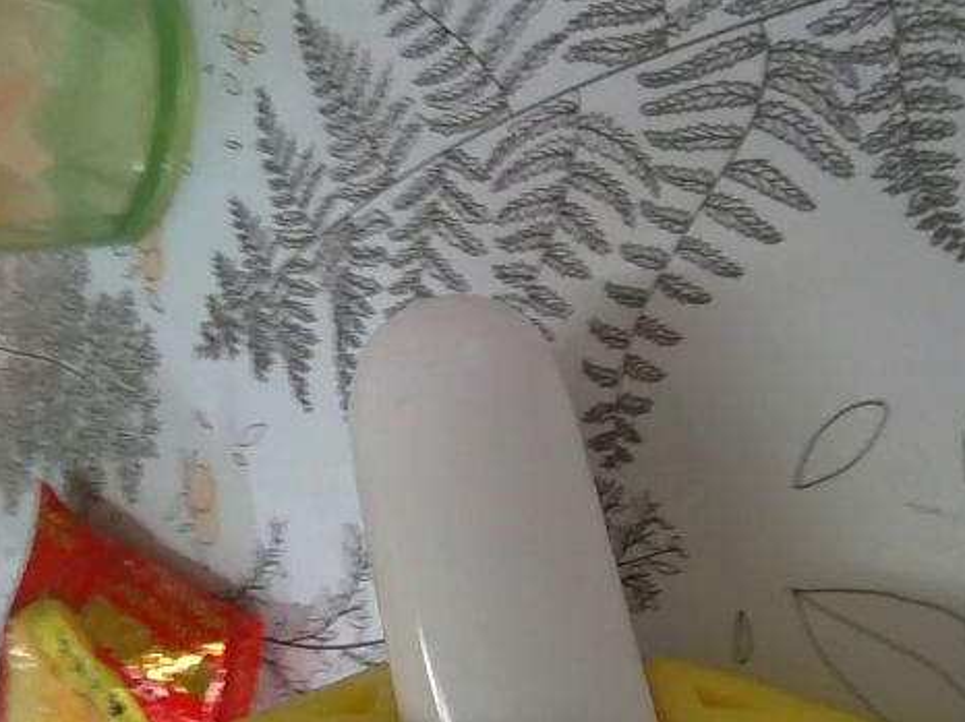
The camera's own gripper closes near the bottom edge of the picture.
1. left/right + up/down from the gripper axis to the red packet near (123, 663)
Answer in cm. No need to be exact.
Go 8 cm to the left and 4 cm down.
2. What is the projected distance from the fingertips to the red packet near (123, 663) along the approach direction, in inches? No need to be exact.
Close to 2 in.
